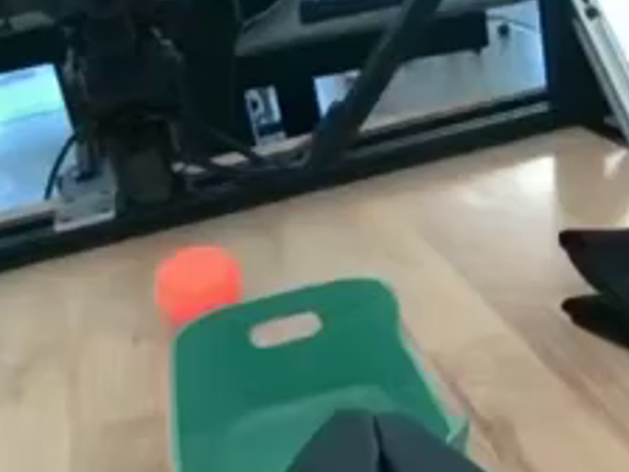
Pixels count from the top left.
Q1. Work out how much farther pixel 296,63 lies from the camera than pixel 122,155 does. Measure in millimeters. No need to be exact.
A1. 357

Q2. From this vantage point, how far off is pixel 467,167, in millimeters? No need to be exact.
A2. 711

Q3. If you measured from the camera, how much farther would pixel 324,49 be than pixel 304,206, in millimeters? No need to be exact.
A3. 366

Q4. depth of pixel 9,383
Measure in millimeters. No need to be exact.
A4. 520

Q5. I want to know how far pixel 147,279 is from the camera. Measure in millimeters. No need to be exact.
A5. 629

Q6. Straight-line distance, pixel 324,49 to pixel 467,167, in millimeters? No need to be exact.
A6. 406

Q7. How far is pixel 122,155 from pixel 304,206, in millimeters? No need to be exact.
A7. 152

